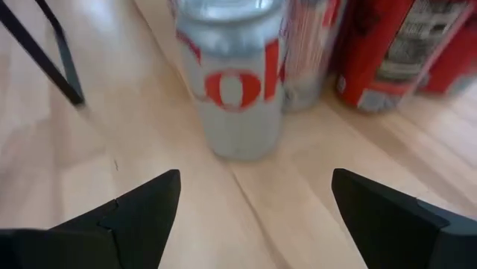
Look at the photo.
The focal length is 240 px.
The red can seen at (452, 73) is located 20.8 centimeters from the end effector's fingertips.
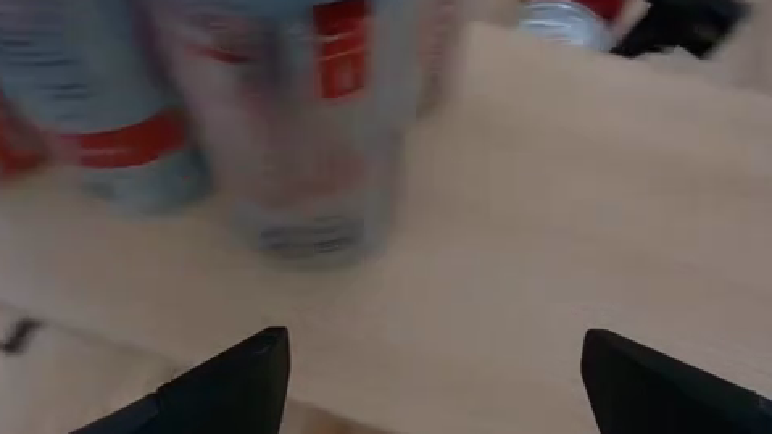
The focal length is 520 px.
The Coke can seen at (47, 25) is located 11.1 centimeters from the end effector's fingertips.
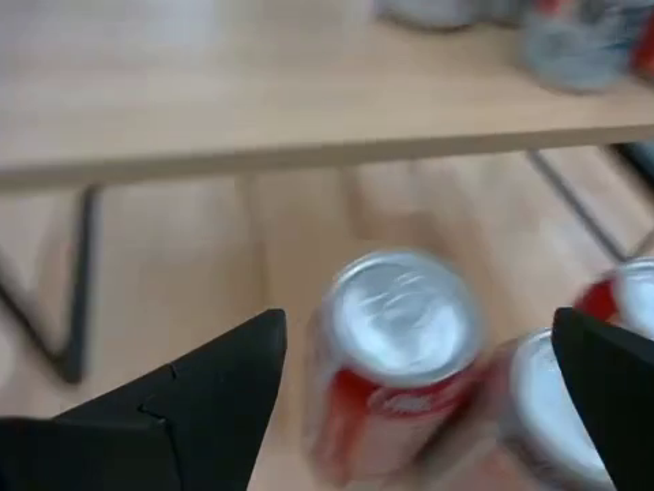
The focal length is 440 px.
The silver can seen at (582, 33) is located 17.9 centimeters from the end effector's fingertips.
